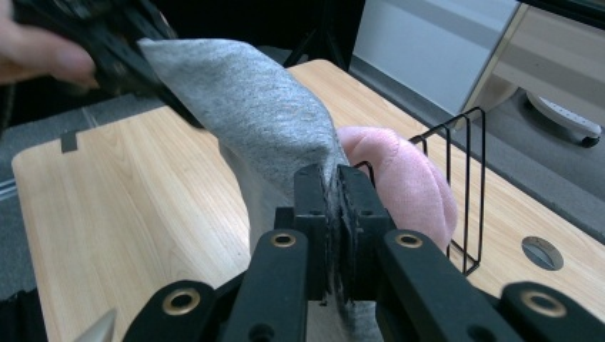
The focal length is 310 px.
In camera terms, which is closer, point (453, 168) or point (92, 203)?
point (92, 203)

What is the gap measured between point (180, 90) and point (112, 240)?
324mm

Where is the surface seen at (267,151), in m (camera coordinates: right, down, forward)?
(-0.013, -0.007, 0.115)

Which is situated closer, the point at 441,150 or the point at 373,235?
the point at 373,235

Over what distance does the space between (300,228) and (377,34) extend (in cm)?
178.1

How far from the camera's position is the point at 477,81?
1.34 meters

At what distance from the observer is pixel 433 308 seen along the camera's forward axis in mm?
52

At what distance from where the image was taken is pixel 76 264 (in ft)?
1.13

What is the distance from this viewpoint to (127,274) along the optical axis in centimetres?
34.0

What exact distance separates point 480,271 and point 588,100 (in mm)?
1129

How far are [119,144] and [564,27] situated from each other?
140.1 centimetres

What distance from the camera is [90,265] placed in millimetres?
343

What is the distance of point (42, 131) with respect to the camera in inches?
51.58

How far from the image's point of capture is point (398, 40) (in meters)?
1.55

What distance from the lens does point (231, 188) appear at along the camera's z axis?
0.43m

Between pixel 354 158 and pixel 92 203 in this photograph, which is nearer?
pixel 354 158

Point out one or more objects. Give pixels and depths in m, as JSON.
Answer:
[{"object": "grey cloth", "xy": [250, 107], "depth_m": 0.114}, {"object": "pink cloth", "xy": [398, 177], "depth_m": 0.224}]

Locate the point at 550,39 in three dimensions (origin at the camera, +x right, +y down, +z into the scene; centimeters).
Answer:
(89.4, -47.7, 110.3)
